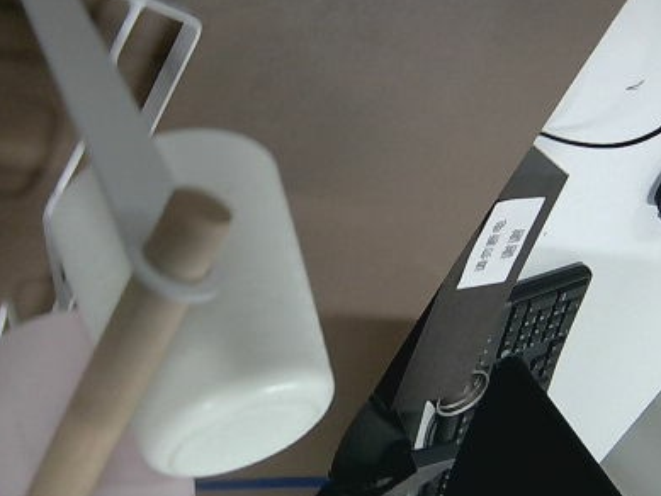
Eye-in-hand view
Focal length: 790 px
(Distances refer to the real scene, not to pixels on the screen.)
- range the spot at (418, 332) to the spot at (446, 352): 1.7 in
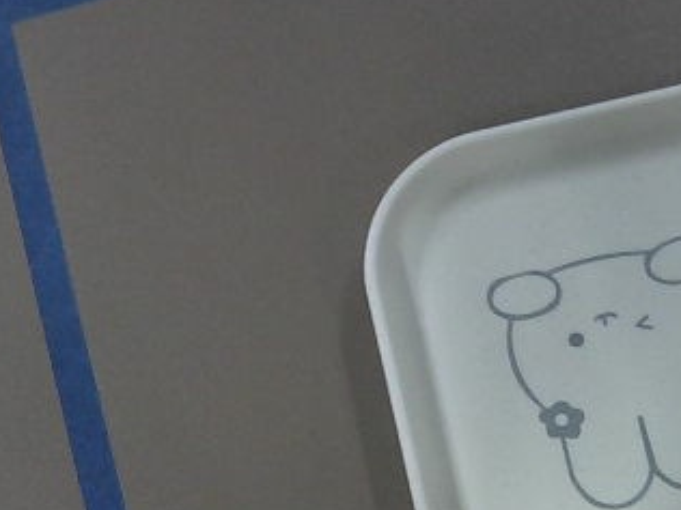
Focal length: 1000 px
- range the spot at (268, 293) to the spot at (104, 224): 1.9 in
